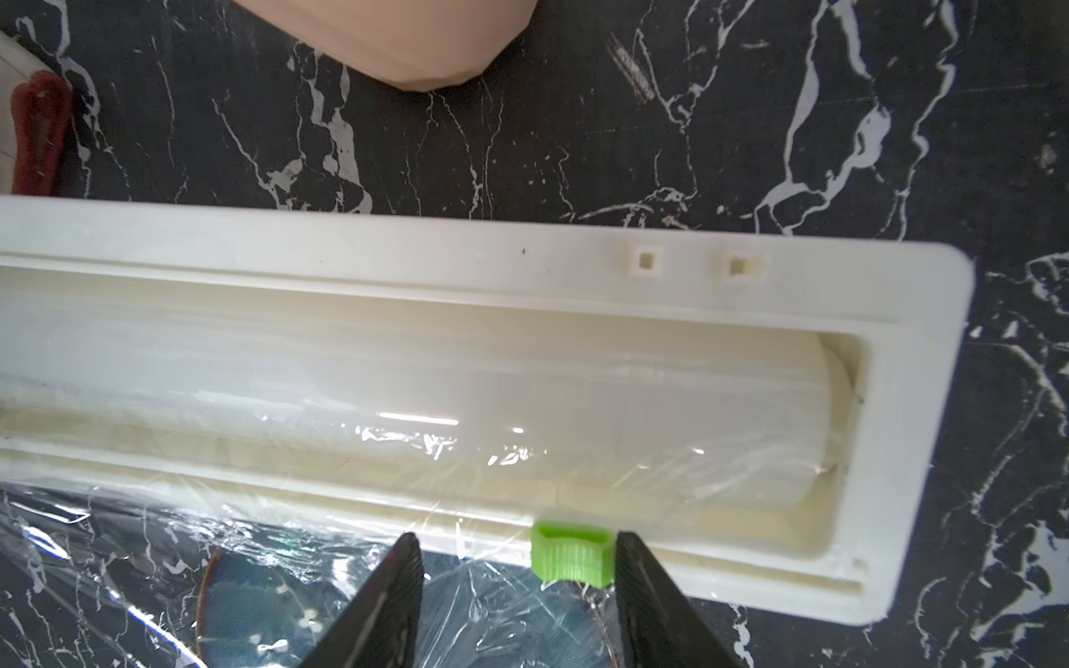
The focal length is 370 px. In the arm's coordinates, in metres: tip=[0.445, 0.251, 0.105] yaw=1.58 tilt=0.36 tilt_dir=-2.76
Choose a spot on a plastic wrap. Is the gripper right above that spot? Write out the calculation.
Plastic wrap: pixel (120, 558)
Where the gripper would land: (545, 425)
Error right in the picture ≈ -0.258 m
Error up in the picture ≈ -0.093 m
Picture right, in the arm's axes = (cos(yaw), sin(yaw)) = (cos(1.58), sin(1.58)) = (-0.009, 1.000)
Picture up, in the arm's axes = (-sin(yaw), cos(yaw)) = (-1.000, -0.009)
Move = error right × picture right + error up × picture up = -0.258 × (-0.009, 1.000) + (-0.093) × (-1.000, -0.009) = (0.095, -0.257) m
New position = tip + move = (0.445, 0.251) + (0.095, -0.257) = (0.540, -0.006) m
Length of the move = √(0.095² + (-0.257)²) = 0.274 m
Lined up (within 0.02 m)? 0.274 ≥ 0.02, so no
